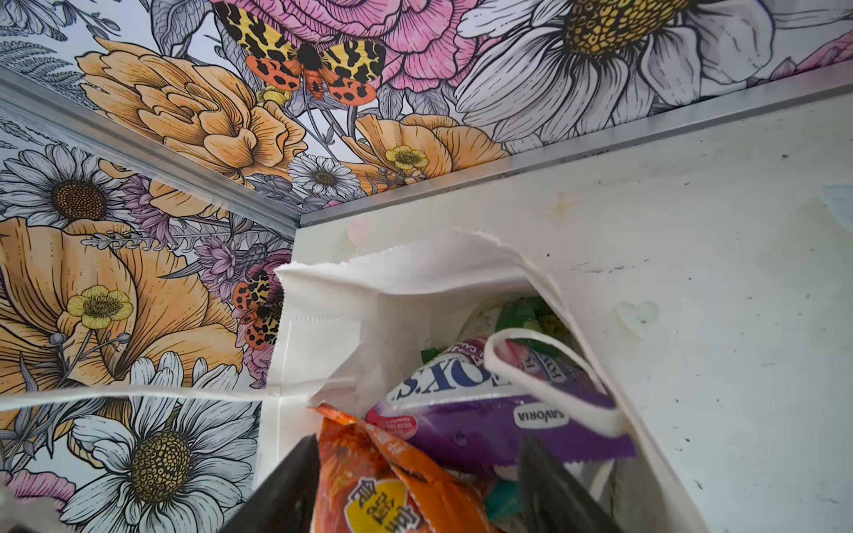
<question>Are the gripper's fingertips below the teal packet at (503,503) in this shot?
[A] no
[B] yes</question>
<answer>A</answer>
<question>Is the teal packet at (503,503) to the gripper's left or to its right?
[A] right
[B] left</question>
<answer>A</answer>
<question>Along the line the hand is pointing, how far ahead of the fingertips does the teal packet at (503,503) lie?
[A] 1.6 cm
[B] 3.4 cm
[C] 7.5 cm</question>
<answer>B</answer>
